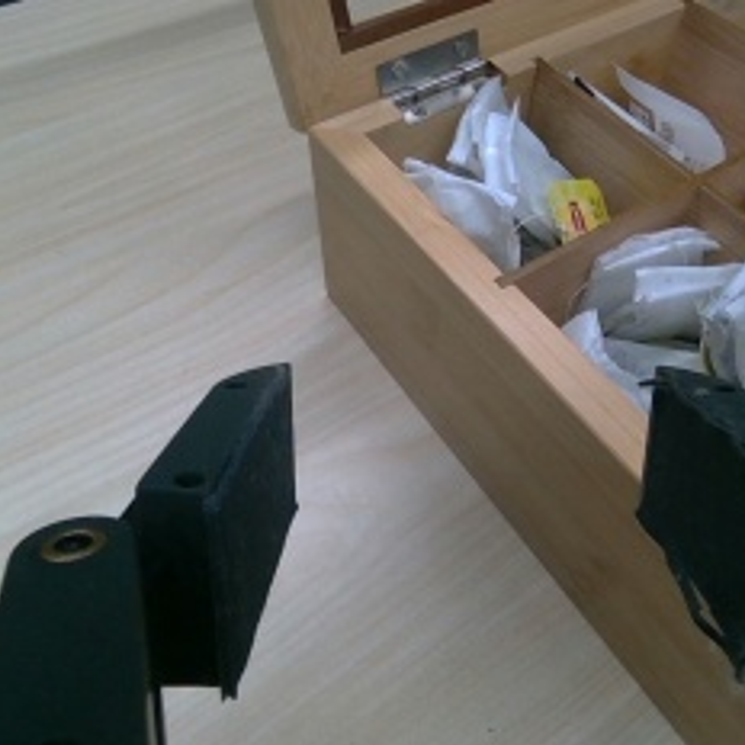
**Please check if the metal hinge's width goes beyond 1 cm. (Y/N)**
Y

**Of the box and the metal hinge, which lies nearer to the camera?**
the box

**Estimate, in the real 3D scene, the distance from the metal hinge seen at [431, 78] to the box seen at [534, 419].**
about 11.9 cm

